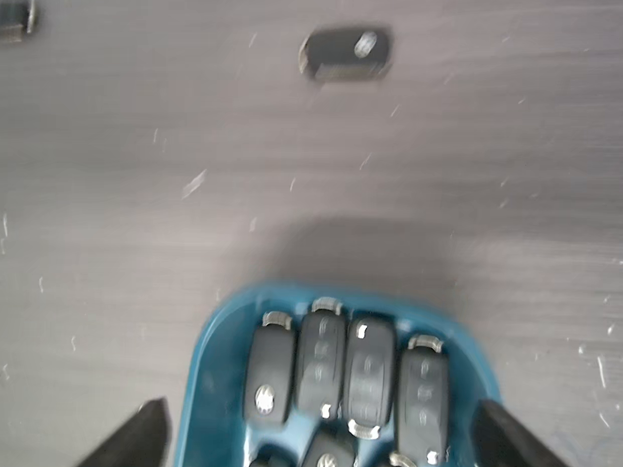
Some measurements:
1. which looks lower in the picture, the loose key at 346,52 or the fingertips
In the picture, the fingertips appear lower than the loose key at 346,52.
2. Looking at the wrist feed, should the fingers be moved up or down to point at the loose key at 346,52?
Direction: up.
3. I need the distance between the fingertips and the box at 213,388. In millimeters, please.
About 131 millimetres.
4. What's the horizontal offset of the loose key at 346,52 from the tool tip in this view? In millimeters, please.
9 millimetres right or so.
